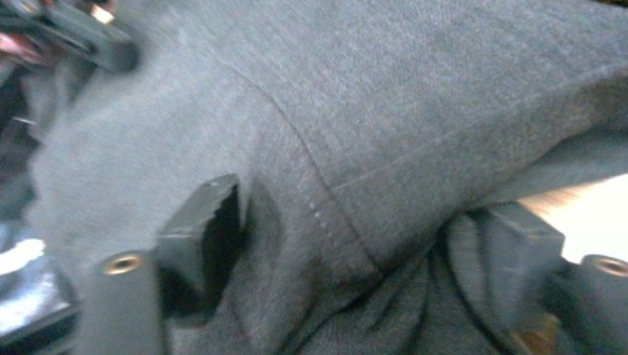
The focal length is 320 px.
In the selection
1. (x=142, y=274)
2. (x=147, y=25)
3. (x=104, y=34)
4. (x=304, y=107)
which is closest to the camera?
(x=142, y=274)

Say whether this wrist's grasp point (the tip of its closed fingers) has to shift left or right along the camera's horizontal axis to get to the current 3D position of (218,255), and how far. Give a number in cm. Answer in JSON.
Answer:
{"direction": "left", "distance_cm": 3.3}

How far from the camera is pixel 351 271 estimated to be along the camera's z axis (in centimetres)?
8.6

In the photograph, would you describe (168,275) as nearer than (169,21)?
Yes

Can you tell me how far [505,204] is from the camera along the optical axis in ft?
0.27

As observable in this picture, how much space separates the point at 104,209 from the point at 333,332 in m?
0.16

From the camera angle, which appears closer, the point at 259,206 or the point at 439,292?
the point at 439,292

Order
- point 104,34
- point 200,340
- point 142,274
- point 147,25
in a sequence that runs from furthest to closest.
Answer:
point 147,25
point 104,34
point 200,340
point 142,274

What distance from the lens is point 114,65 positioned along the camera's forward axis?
232 mm

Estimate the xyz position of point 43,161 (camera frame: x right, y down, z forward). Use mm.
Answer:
(-196, -12, 233)

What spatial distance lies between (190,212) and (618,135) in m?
0.11

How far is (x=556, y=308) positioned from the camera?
6.6 centimetres

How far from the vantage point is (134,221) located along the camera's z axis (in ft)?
0.57

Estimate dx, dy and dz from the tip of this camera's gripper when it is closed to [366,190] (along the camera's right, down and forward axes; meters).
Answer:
(0.005, -0.005, -0.026)

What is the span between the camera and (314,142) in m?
0.10

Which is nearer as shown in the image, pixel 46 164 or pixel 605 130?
pixel 605 130

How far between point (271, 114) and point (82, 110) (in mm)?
199

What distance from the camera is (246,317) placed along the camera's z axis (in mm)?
92

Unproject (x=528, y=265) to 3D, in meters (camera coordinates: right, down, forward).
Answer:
(0.046, 0.019, 0.068)

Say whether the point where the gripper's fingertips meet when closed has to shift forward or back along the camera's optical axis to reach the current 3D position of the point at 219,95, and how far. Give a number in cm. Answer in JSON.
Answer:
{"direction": "forward", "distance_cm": 5.9}

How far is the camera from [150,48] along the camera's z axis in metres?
0.23

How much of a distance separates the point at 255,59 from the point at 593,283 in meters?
0.16

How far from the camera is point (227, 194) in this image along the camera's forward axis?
89 millimetres

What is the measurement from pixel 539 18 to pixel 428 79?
0.03 m

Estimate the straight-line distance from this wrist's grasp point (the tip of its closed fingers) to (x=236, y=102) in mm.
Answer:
81

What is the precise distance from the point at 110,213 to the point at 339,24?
0.16m

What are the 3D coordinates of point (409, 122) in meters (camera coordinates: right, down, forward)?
(0.027, -0.016, 0.091)
